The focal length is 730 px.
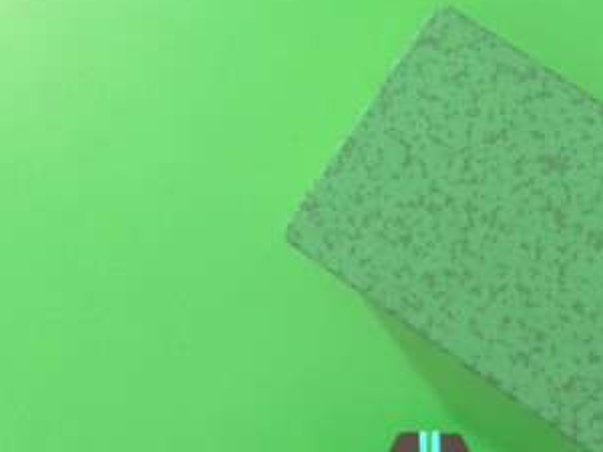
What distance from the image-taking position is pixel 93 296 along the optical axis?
0.190 meters

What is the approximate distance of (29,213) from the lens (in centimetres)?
19.5

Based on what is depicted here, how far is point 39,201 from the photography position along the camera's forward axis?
19.5 centimetres

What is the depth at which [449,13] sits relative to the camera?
137mm

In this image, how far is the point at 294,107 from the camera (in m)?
0.181

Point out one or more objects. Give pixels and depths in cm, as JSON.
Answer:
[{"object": "sponge", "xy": [553, 248], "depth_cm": 13.1}]

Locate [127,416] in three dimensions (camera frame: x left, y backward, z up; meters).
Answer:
(0.041, -0.187, -0.046)

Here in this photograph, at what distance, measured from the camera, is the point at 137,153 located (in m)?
0.189

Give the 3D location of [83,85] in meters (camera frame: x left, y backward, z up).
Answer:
(0.054, -0.193, 0.036)

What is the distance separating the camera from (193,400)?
0.184 meters

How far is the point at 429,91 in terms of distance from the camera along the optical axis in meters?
0.137
